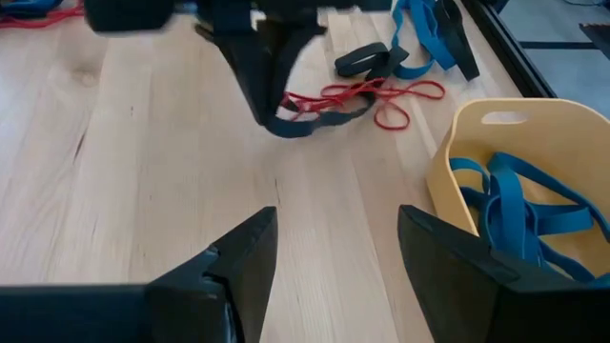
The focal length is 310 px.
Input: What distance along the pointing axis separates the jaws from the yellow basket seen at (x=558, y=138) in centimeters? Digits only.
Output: 17.2
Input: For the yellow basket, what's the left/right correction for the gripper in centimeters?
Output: right by 21.7
